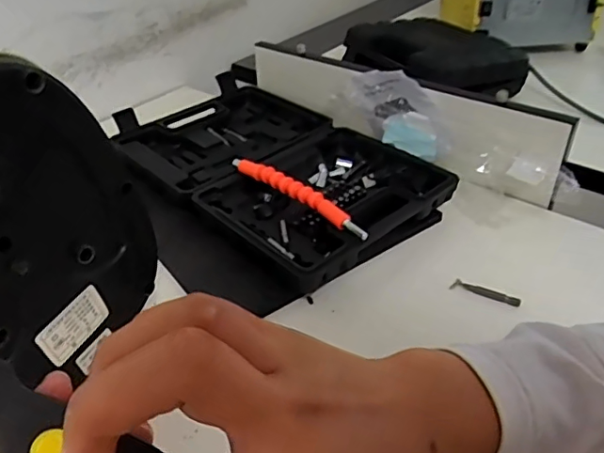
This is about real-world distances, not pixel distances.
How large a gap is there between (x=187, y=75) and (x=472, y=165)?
474 mm

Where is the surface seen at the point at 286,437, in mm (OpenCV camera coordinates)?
(-4, 59, 152)

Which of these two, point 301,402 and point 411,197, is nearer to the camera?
point 301,402

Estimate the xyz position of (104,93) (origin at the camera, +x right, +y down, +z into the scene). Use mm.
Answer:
(-274, -185, 750)

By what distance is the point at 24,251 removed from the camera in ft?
1.031

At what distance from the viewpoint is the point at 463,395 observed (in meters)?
0.218

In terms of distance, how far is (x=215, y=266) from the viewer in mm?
489

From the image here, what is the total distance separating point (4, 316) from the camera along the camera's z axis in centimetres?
31.5

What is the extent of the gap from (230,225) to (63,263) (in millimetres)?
166

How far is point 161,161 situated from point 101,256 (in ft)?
0.778

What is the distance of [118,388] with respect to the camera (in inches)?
5.04

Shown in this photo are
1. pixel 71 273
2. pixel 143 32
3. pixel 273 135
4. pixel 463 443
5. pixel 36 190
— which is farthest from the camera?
pixel 143 32

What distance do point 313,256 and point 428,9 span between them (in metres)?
0.783

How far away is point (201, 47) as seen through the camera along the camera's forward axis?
83.3 cm

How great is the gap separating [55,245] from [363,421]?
0.236 meters

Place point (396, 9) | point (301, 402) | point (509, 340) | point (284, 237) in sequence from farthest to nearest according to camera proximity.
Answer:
1. point (396, 9)
2. point (284, 237)
3. point (509, 340)
4. point (301, 402)

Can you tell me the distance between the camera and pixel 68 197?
1.079 feet

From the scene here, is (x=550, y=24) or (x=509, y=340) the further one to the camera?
(x=550, y=24)

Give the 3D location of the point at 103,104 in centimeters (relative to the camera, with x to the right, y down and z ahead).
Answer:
(-27.8, -17.1, 75.9)

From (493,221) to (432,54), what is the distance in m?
0.244

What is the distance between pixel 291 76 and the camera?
2.209ft

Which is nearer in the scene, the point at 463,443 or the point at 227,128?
the point at 463,443

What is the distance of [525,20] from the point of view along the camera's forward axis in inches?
32.03
